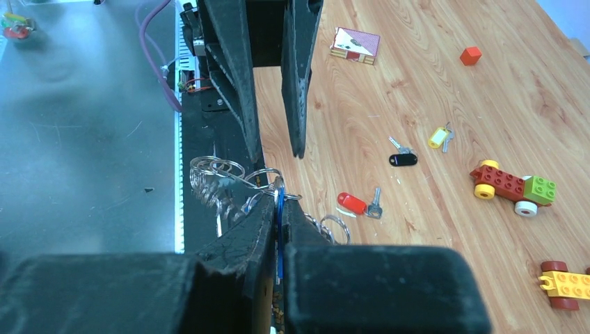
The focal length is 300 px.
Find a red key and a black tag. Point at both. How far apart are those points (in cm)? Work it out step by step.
Red key: at (355, 205), depth ≈ 46.2 cm
Black tag: at (406, 159), depth ≈ 50.3 cm
Offset in the image plane ≈ 12.0 cm
Depth offset = 50.3 - 46.2 = 4.1 cm
Total distance = √(offset in the image plane² + depth offset²) = √(12.0² + 4.1²) = 12.7 cm
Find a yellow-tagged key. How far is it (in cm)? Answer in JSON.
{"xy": [439, 136], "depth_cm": 52.5}
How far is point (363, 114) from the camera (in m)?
0.548
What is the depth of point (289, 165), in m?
0.498
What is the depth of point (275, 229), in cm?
11.0
